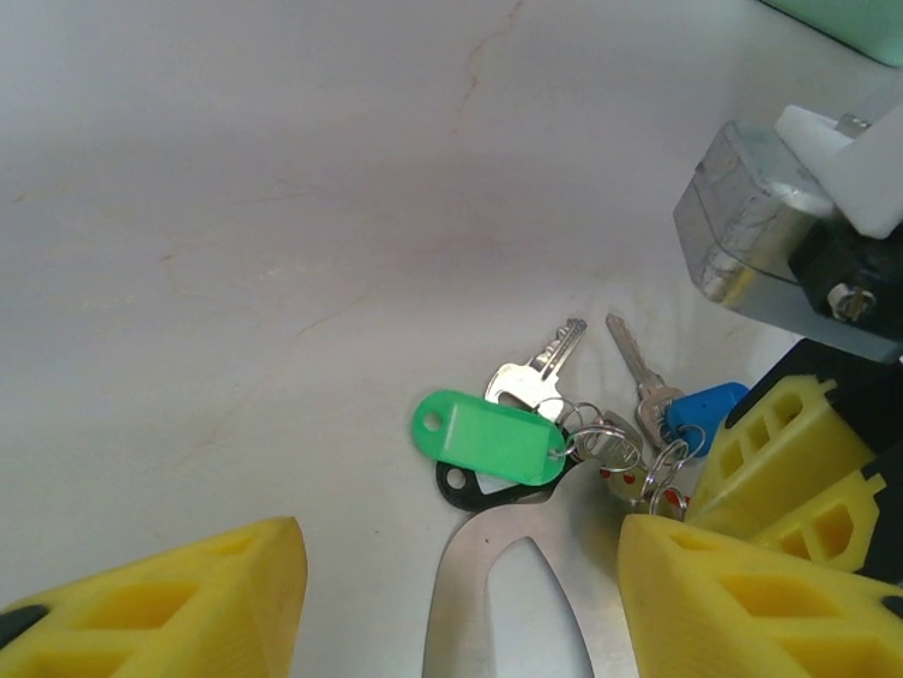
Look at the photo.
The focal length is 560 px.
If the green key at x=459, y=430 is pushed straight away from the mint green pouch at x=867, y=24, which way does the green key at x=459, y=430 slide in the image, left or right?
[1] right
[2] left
2

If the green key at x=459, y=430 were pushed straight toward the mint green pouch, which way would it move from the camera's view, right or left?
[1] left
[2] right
2

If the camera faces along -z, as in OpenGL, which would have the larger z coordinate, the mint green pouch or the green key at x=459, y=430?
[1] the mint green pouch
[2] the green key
2

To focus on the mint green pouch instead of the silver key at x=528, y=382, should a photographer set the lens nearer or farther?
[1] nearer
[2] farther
2

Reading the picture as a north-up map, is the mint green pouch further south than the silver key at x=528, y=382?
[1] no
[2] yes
1

